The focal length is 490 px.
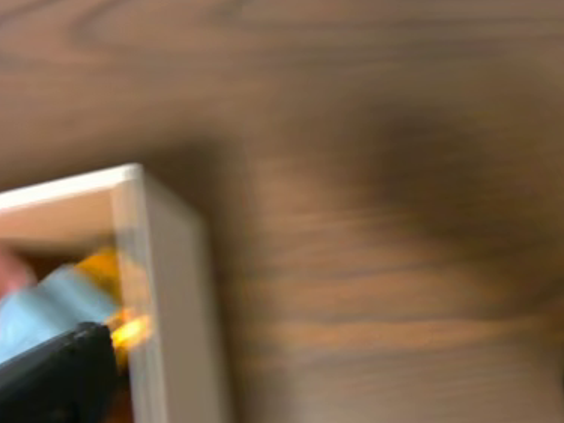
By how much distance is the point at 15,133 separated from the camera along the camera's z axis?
36.0 cm

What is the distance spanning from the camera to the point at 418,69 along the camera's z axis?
324 millimetres

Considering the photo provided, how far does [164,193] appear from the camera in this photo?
329mm

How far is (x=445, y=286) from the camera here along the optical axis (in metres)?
0.28

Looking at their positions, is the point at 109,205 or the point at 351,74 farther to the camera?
the point at 351,74

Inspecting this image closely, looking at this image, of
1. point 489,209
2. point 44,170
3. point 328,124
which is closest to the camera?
point 489,209

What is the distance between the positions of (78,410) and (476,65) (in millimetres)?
313

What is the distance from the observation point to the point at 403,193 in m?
0.30

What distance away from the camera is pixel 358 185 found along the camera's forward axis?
1.013 feet

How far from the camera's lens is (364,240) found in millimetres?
299

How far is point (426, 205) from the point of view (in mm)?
298

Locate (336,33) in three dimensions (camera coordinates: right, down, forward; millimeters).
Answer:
(39, -127, 342)

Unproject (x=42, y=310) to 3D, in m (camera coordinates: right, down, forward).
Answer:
(-0.108, 0.045, 0.237)

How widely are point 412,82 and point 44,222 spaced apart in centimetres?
23.5

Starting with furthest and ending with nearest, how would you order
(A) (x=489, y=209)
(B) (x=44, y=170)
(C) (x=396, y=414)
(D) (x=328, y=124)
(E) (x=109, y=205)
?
(B) (x=44, y=170), (D) (x=328, y=124), (A) (x=489, y=209), (C) (x=396, y=414), (E) (x=109, y=205)

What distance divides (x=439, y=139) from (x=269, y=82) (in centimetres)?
12.3

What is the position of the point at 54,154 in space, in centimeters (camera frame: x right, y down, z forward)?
(-15.4, -4.0, 35.0)

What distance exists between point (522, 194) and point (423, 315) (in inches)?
3.85

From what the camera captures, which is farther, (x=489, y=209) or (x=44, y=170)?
(x=44, y=170)

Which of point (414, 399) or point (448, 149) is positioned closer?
point (414, 399)

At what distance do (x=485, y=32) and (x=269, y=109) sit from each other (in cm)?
16.0

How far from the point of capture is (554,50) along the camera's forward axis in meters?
0.31

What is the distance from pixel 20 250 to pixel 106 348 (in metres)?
0.21
